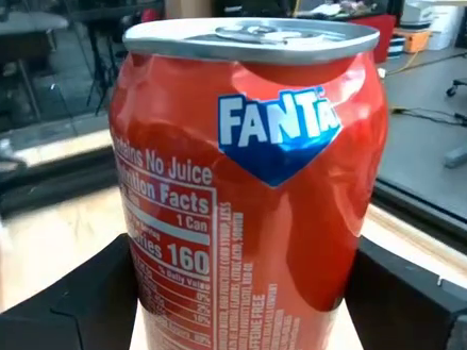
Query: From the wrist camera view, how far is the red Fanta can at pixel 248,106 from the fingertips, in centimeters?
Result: Roughly 6.0 centimeters
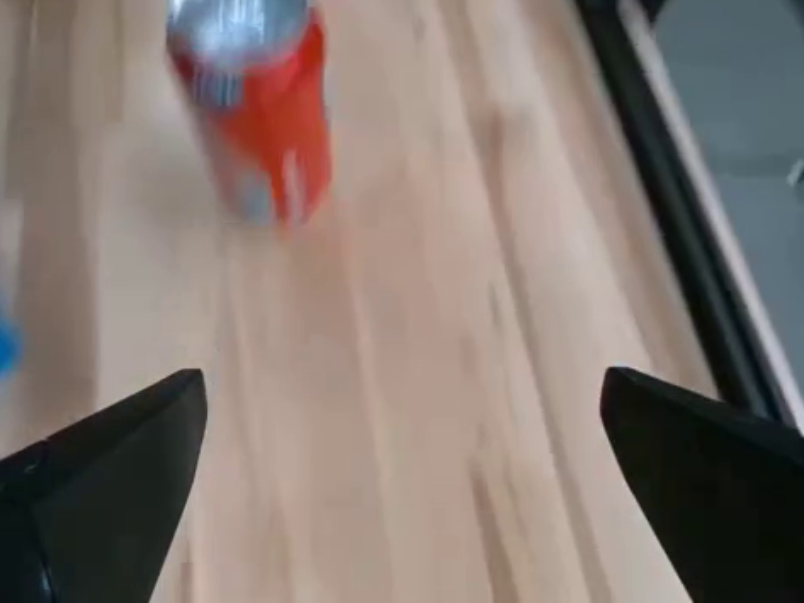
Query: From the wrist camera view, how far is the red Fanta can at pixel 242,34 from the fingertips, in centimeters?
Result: Roughly 15.9 centimeters
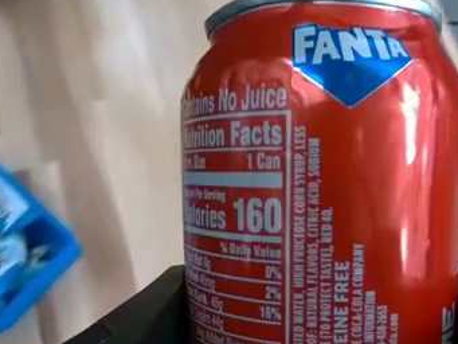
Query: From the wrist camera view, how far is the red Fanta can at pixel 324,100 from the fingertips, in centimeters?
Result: Roughly 5.2 centimeters
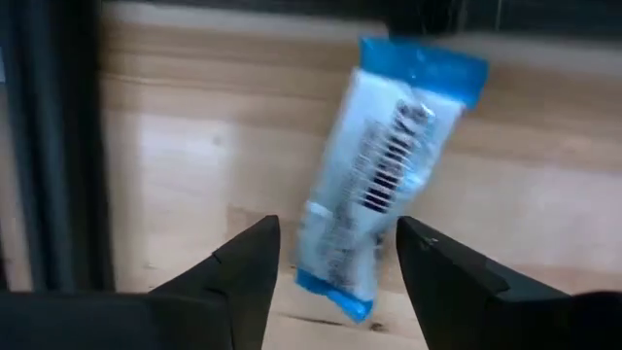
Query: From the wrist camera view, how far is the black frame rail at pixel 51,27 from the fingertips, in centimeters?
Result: Roughly 11.8 centimeters
